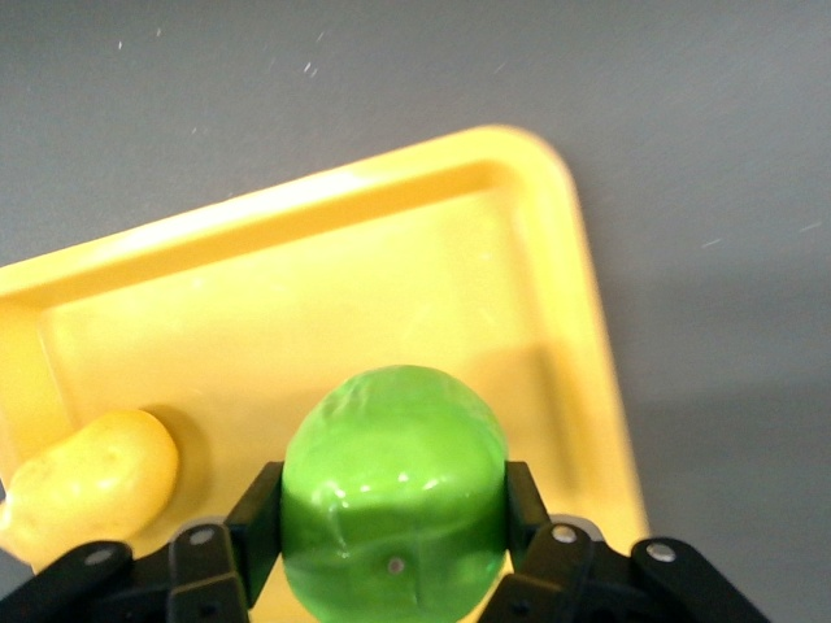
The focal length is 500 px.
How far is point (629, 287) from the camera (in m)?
0.24
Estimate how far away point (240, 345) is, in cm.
27.0
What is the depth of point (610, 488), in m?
0.23
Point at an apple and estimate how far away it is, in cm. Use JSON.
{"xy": [392, 497], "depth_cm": 12.6}
